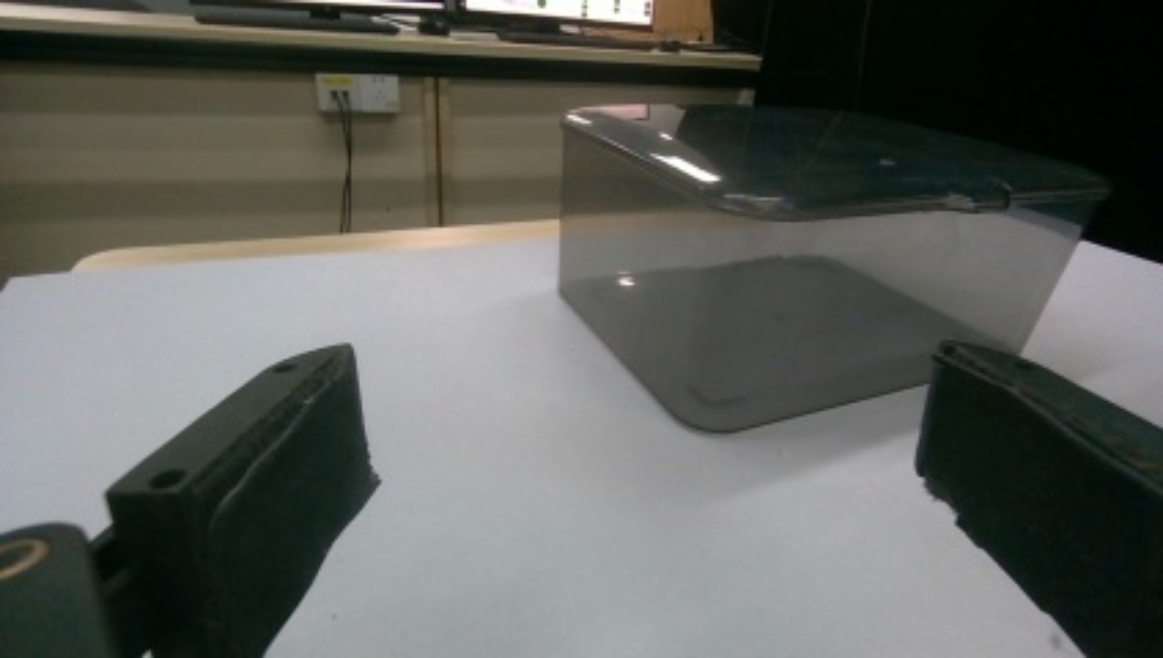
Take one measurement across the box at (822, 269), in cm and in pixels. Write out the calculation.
Physical size ≈ 25.6 cm
Edge pixels: (560, 264), (1059, 274)
Apparent size = √((1059 − 560)² + (274 − 264)²) = 499 px
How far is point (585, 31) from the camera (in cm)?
174.6
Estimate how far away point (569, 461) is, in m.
0.228
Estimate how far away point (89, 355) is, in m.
0.265
